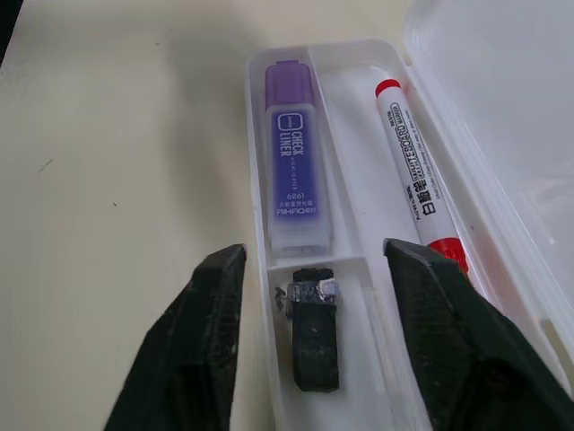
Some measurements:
- What depth would a depth sensor at the camera report for the purple marker @ (294, 178)?
(A) 73 millimetres
(B) 210 millimetres
(C) 104 millimetres
(D) 148 millimetres
- D
- Find the distance between the red marker @ (417, 187) and the camera.
(A) 89 millimetres
(B) 147 millimetres
(C) 54 millimetres
- B
- Estimate the camera's range to pixel (463, 283).
(A) 45 millimetres
(B) 118 millimetres
(C) 192 millimetres
(D) 73 millimetres
- D
- How far does pixel (52, 188) lie from the point of view of this shot?
(A) 110 millimetres
(B) 172 millimetres
- B
- Estimate the true distance between the red marker @ (417, 187) and the purple marker @ (294, 178).
(A) 51 millimetres
(B) 79 millimetres
(C) 121 millimetres
- A
